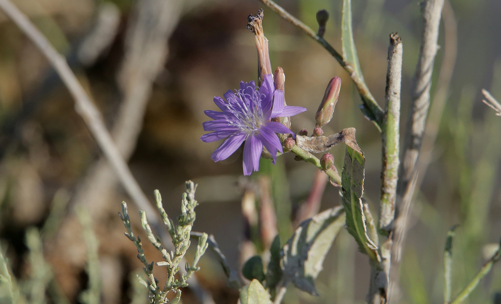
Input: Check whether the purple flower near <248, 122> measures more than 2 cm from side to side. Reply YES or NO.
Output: YES
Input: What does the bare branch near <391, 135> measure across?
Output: approximately 0.6 cm
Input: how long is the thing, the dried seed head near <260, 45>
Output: approximately 2.4 cm
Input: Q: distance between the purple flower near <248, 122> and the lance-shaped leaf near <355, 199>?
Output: approximately 4.6 cm
